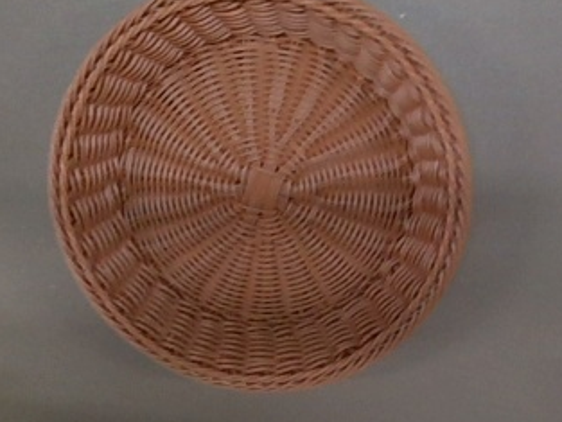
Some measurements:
i need the depth for pixel 440,349
Use cm. Tell me briefly.

The depth is 55.9 cm.

Estimate the camera's range to pixel 370,291. Use cm. Tell me briefly.

It's 52.8 cm away.

Estimate the real-world distance between pixel 279,372 and pixel 370,291. Use cm. Tell me briefly.

9.3 cm or so.

What's the distance from my viewpoint to pixel 176,311 (cm)? Tell me briefly.

The depth is 54.5 cm.

Checking: how far is pixel 157,67 from my camera right now (cm)? Tell me briefly.

Approximately 50.7 cm.

